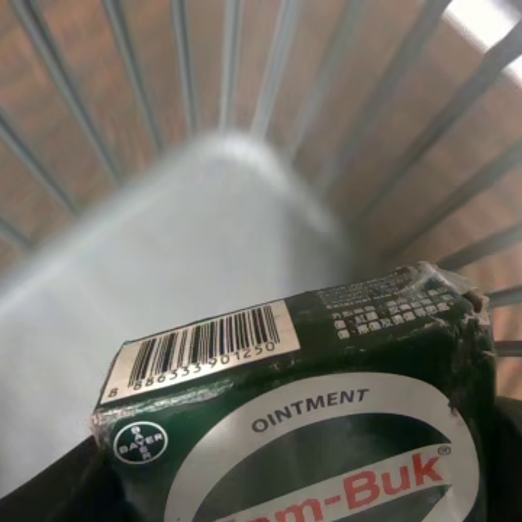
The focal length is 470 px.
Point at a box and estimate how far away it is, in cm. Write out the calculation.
Location: (295, 411)
Endpoints: (102, 392), (493, 392)
Apparent size = 493 − 102 = 391 px
Physical size ≈ 6.3 cm
Distance = focal length × physical size ÷ apparent size = 470 × 6.3 ÷ 391 = 7.6 cm
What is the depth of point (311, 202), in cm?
37.1
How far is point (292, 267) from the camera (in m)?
0.36
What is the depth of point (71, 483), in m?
0.07
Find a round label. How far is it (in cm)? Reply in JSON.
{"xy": [139, 444], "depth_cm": 7.1}
